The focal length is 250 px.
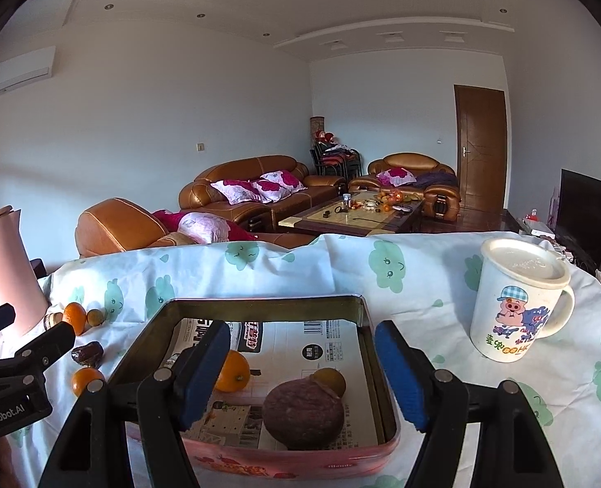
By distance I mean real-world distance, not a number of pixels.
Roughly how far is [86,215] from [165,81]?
189.6 cm

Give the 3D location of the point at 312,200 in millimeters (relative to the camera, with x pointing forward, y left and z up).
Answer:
(2900, -138, 505)

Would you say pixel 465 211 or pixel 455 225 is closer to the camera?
pixel 455 225

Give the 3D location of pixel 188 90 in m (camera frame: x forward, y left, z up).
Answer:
(2.307, 1.275, 1.786)

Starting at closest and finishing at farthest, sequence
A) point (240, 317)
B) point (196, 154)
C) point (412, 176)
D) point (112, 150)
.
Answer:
point (240, 317), point (112, 150), point (196, 154), point (412, 176)

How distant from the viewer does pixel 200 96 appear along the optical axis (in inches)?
96.60

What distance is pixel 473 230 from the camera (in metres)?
2.718

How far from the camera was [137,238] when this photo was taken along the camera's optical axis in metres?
1.022

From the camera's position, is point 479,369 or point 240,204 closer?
point 479,369

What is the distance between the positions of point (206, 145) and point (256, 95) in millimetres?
1187

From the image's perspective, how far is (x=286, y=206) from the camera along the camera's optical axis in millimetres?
2514

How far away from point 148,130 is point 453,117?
425.1 cm

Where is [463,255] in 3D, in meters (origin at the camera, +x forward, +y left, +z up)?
(0.271, -0.205, -0.012)

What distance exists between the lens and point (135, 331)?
0.236 metres

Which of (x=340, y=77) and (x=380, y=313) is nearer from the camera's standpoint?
(x=380, y=313)

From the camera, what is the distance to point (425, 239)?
11.57 inches

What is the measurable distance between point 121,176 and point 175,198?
69.3cm

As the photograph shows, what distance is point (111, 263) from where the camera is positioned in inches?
12.12

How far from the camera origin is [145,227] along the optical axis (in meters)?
1.078

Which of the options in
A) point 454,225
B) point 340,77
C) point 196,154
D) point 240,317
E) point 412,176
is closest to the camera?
point 240,317

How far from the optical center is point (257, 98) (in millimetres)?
3212

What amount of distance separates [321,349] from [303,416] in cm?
11.0

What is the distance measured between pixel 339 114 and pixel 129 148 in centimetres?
351.6
